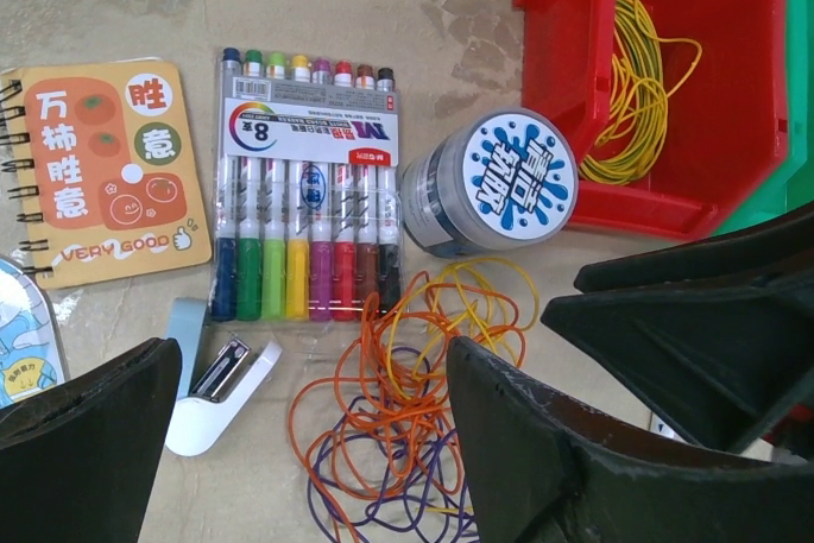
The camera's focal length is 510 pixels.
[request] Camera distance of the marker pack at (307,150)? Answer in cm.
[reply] 26.5
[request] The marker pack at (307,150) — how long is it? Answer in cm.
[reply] 14.2
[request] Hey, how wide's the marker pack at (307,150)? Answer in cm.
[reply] 9.6
